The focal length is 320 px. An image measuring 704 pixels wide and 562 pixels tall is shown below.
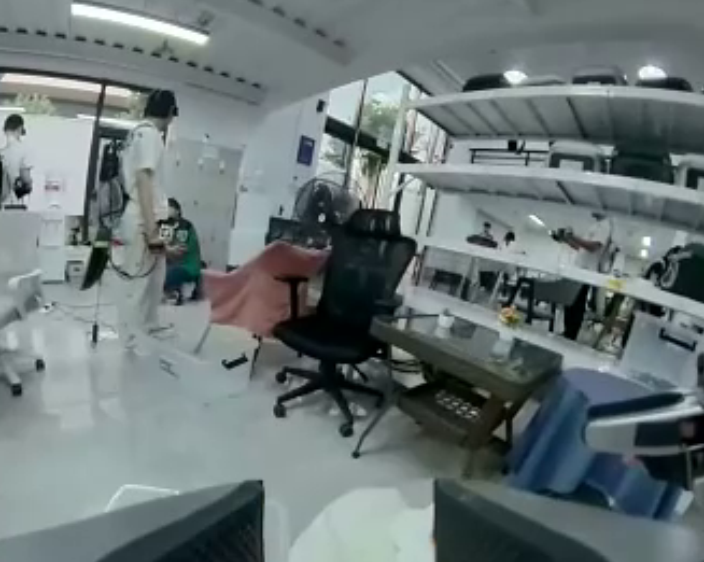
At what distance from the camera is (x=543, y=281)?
6.429ft

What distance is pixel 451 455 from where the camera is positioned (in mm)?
1465

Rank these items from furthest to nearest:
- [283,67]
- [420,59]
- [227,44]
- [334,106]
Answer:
1. [334,106]
2. [283,67]
3. [227,44]
4. [420,59]

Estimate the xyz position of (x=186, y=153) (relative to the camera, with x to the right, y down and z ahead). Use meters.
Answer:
(-2.065, -1.636, 3.744)

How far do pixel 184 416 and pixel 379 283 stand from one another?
126.0cm

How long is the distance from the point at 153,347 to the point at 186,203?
283.1 cm

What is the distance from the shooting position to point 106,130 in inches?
138.51

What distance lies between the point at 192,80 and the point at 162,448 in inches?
181.02

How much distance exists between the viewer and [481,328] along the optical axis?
4.785 ft

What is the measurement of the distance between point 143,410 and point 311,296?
3.952ft

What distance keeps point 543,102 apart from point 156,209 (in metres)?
2.193

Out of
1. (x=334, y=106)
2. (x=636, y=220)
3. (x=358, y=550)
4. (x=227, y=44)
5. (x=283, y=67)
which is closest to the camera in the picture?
(x=358, y=550)

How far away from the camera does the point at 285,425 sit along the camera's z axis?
1500mm

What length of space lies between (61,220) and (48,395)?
2.872 meters

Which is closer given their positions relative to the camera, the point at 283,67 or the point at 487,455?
the point at 487,455

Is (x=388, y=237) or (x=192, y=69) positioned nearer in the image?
(x=388, y=237)

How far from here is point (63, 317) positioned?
85.52 inches

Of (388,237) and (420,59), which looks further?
(420,59)

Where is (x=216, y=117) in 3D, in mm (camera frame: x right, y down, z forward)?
(-1885, -2340, 4195)

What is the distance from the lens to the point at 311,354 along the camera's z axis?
149.5cm

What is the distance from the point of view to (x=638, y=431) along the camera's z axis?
181mm

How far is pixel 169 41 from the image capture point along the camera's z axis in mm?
3141

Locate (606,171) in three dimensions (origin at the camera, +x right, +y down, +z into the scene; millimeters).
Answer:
(1263, -577, 1371)
